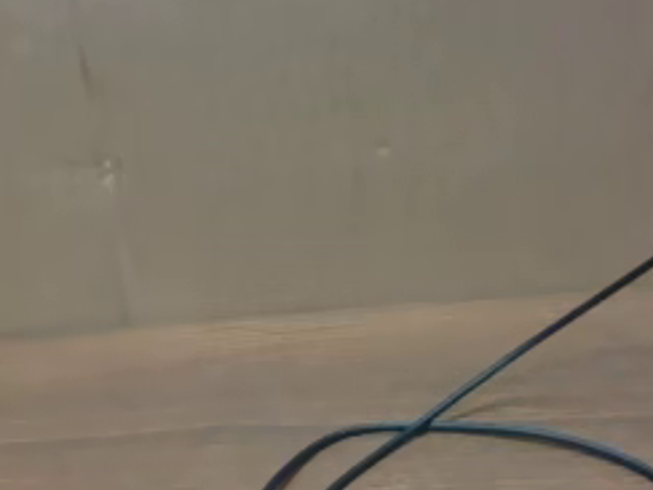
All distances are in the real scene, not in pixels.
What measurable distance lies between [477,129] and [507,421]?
0.680 feet

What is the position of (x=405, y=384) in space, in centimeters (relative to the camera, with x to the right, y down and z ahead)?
(4.5, 8.2, 51.9)

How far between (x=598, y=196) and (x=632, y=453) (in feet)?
0.713

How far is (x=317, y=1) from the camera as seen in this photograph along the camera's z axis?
56.9 cm

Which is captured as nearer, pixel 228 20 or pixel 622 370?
pixel 622 370

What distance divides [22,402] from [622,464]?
0.350m

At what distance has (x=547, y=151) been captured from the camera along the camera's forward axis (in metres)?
0.600

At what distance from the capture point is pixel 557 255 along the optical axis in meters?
0.621

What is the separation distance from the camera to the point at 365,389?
51.9cm

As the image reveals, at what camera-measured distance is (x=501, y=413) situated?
482mm

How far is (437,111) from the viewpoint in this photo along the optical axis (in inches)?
23.28

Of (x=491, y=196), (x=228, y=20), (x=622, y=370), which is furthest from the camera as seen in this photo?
(x=491, y=196)

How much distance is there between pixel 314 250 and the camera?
2.028ft

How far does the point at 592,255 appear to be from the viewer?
622mm

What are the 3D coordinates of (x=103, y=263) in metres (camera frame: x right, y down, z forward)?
(-0.163, 0.013, 0.619)

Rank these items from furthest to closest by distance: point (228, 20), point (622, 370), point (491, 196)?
point (491, 196) → point (228, 20) → point (622, 370)

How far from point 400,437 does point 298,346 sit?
0.439ft

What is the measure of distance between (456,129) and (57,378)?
311mm

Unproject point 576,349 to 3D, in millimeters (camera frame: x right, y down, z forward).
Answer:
(147, 64, 545)

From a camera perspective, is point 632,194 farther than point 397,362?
Yes

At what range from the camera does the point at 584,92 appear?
58.9 cm

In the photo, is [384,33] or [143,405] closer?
[143,405]

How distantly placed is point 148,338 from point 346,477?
231mm
